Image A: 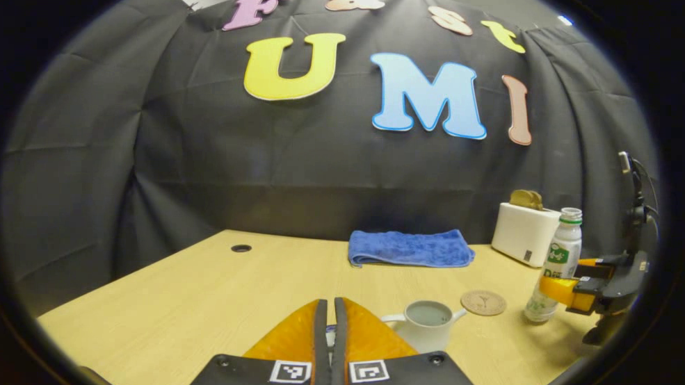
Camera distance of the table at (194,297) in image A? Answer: 28.9 centimeters.
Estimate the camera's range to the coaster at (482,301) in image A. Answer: 31.0 centimeters.
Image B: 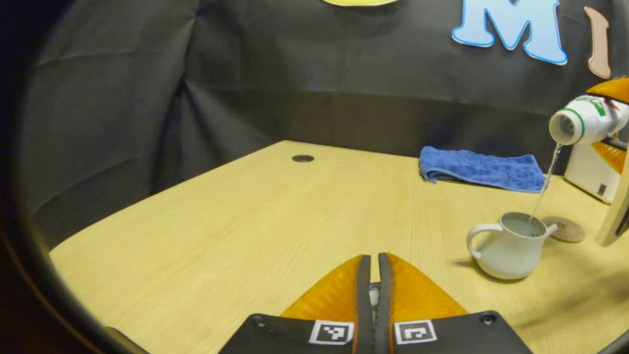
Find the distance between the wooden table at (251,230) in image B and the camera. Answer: 32.1 centimeters.
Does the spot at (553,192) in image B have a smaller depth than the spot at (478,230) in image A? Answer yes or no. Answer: Yes.
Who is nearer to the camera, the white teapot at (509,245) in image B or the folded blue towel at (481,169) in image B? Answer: The white teapot.
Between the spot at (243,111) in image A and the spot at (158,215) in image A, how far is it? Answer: 53.7 centimeters.
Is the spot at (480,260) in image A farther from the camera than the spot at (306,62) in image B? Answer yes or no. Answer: No.
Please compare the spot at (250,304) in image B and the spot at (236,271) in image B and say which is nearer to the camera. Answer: The spot at (250,304) in image B.
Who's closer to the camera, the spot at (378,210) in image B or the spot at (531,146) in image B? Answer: The spot at (378,210) in image B.
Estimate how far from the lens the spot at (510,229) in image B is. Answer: 20.5 centimeters.
